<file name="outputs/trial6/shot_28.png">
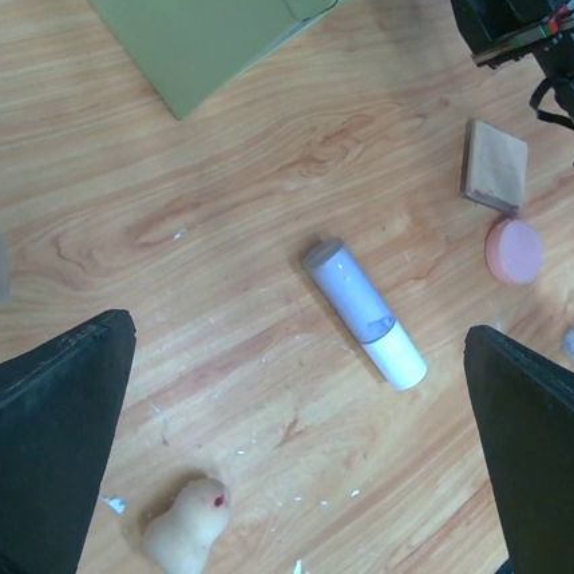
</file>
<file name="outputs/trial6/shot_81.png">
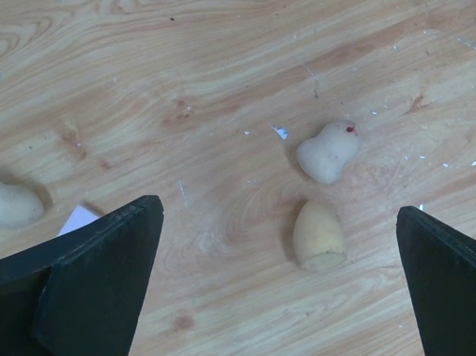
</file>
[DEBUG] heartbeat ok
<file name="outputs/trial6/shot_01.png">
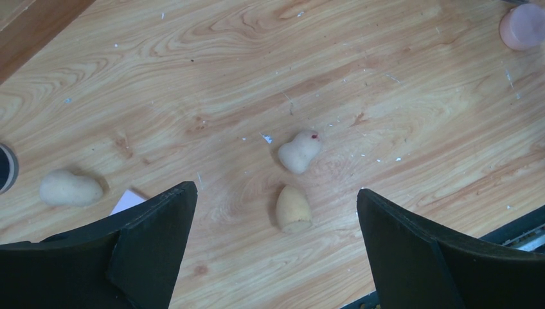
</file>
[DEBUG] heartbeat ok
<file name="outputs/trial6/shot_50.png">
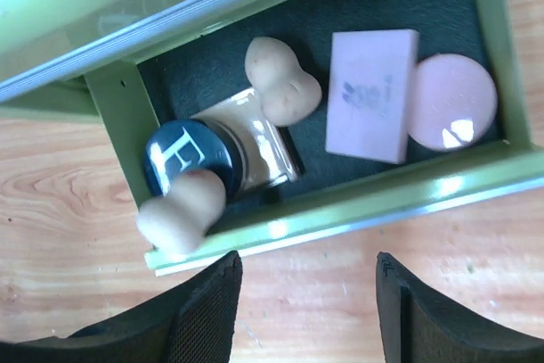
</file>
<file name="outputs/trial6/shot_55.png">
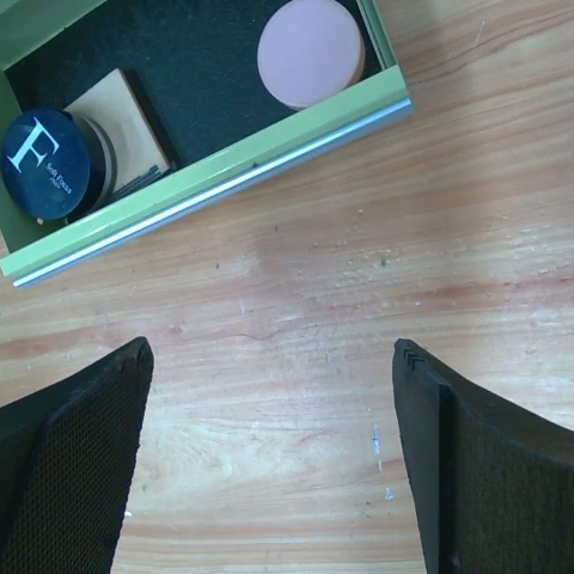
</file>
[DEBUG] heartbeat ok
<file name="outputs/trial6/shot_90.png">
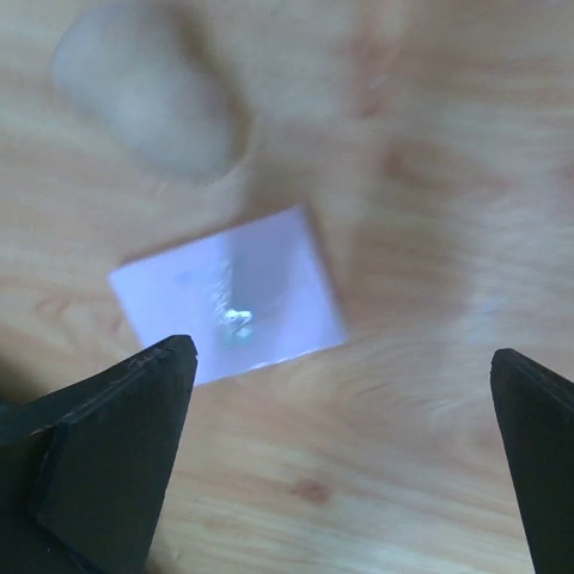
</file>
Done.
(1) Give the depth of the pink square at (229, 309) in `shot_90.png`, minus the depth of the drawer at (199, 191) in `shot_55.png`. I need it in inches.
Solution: -2.4 inches
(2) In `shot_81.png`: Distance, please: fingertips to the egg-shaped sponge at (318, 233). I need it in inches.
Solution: 6.1 inches
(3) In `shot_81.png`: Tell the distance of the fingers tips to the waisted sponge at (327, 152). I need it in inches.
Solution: 6.2 inches
